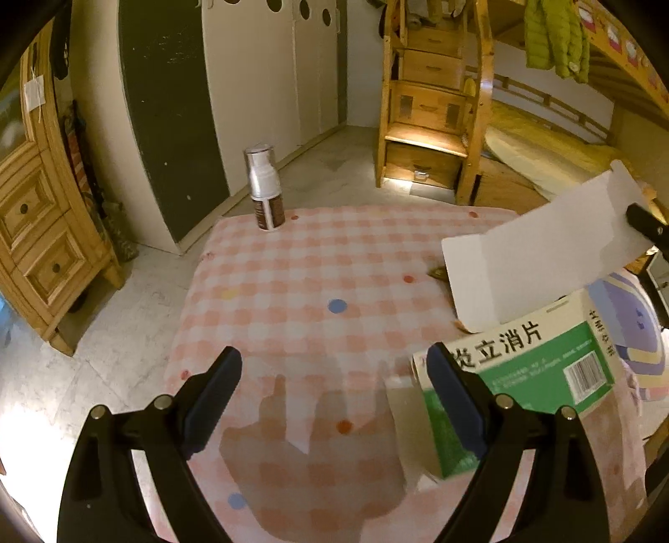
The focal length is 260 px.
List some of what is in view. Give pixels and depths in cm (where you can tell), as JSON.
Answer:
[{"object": "white pump bottle", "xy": [264, 189], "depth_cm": 24.9}, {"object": "pink checked cloth", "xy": [317, 292], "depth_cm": 22.0}, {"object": "flattened white carton", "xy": [539, 250]}]

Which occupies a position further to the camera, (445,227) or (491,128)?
(491,128)

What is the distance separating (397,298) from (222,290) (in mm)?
158

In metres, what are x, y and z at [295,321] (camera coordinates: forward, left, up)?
(0.199, 0.030, -0.031)

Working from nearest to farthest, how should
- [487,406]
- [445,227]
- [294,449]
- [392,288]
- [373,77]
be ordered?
[487,406] → [294,449] → [392,288] → [445,227] → [373,77]

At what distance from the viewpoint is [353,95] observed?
6.740ft

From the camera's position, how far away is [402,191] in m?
1.24

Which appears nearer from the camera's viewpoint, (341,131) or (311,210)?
(311,210)

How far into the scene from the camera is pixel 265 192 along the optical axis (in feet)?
0.82

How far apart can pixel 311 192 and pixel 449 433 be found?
1.27m

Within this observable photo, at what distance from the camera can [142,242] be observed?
951mm

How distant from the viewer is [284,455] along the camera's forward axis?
12.9 centimetres

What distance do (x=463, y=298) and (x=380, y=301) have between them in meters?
0.07

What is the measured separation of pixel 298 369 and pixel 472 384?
0.401 feet

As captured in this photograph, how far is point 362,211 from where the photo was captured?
1.020 ft

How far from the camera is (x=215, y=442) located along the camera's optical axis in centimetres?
13.1

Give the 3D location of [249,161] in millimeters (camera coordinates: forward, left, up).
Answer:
(230, 85, 123)

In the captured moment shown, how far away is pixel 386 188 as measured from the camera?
1.27 m
